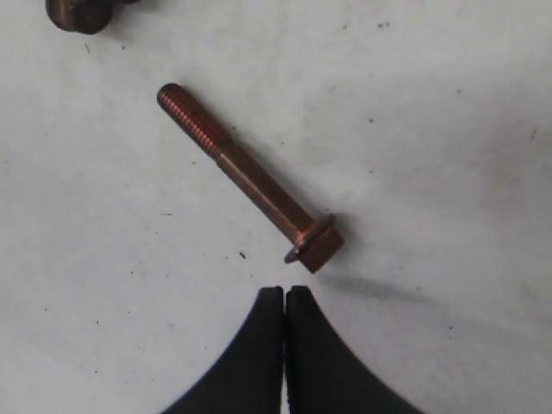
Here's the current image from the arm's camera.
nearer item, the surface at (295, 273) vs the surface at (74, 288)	surface at (295, 273)
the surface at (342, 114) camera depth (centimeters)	11.8
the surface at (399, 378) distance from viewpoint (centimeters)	13.6
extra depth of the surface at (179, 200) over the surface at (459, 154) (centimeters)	4.2
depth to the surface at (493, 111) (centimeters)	10.3
